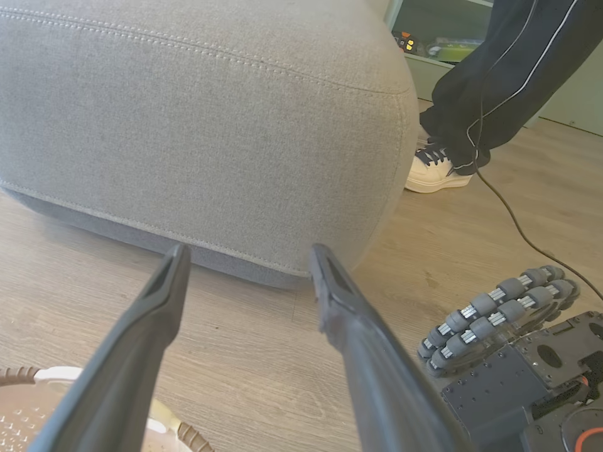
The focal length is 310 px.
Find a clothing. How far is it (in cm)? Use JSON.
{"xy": [569, 26], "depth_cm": 55.4}
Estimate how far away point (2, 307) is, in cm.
40.6
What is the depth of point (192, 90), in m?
0.287
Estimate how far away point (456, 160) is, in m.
0.828
